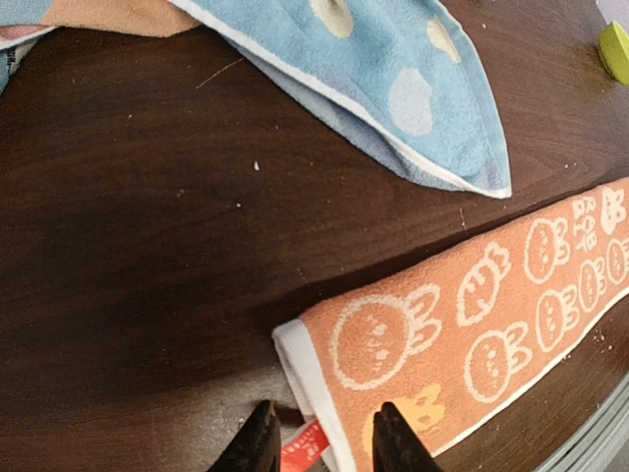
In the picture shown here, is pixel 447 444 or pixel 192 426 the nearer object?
pixel 192 426

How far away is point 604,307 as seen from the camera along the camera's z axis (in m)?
0.249

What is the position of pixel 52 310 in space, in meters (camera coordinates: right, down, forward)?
(-0.129, 0.031, 0.119)

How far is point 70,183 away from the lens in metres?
0.126

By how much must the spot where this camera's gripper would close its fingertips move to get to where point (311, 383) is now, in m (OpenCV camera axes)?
(-0.007, 0.012, 0.054)

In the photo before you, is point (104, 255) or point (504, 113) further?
point (504, 113)

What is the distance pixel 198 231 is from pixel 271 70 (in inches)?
3.56

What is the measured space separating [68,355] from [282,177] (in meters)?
0.140

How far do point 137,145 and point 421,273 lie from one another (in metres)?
0.163

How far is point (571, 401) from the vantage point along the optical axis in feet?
0.769

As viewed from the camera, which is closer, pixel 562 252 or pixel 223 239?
pixel 223 239

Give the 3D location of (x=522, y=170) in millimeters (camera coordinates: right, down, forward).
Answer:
(157, -59, 223)

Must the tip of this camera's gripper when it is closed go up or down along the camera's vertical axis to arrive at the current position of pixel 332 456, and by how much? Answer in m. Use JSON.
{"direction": "down", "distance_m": 0.057}

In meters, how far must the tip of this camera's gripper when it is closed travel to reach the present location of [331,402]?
0.060

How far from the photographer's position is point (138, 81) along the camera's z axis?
13.9 centimetres

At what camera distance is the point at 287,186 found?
0.162 m

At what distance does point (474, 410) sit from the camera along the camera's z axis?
0.181 metres

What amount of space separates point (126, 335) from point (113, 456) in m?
0.068

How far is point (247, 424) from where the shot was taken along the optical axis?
0.253 ft

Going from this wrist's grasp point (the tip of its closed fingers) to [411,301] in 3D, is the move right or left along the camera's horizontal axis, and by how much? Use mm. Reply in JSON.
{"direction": "right", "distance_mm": 46}

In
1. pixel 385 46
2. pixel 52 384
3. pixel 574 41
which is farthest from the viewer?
pixel 574 41

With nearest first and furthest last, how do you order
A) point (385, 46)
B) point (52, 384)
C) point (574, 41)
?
point (52, 384) → point (385, 46) → point (574, 41)

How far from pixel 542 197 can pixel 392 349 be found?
0.605 feet

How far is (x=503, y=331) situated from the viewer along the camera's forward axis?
0.193m

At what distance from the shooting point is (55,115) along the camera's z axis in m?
0.124

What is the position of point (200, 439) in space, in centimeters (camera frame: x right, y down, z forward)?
(-6.1, 9.6, 13.7)

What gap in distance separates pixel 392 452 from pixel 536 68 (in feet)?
1.157
